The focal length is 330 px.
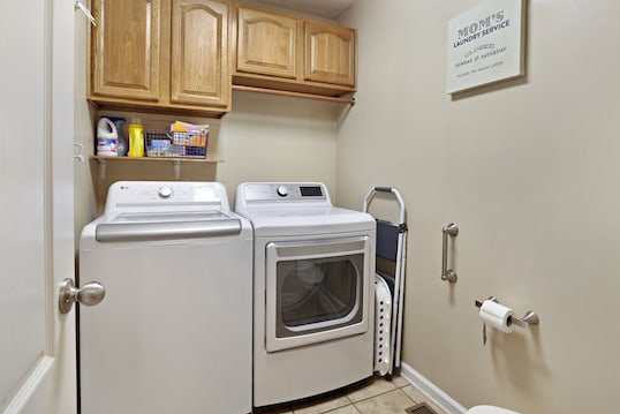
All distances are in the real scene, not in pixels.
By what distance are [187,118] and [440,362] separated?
2.24m

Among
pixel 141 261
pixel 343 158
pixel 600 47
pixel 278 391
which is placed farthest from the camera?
pixel 343 158

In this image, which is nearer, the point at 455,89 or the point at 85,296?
the point at 85,296

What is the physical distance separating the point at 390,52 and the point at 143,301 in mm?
1994

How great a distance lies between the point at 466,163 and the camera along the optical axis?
1635 mm

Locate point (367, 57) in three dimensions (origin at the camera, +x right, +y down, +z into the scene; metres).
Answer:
(0.41, -1.09, 2.35)

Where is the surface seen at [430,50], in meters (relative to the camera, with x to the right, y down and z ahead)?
(0.67, -0.88, 1.80)

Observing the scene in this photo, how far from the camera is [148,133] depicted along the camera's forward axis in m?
2.17

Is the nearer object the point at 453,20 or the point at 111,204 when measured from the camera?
the point at 453,20

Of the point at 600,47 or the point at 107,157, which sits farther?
the point at 107,157

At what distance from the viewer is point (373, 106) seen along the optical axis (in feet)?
7.56

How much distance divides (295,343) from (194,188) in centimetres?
112

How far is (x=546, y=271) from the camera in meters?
1.32

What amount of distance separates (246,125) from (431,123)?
1.37m

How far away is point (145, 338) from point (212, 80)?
1.50m

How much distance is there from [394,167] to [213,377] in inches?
60.9

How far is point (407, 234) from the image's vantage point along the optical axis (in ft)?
6.66

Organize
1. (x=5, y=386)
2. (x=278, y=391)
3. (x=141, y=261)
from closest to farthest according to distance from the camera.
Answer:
1. (x=5, y=386)
2. (x=141, y=261)
3. (x=278, y=391)

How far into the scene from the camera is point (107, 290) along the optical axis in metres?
1.41

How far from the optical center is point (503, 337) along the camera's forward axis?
149cm

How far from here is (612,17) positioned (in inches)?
42.2

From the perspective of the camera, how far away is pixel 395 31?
80.8 inches

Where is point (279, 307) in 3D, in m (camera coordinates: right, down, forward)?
(-0.16, 0.51, 1.73)
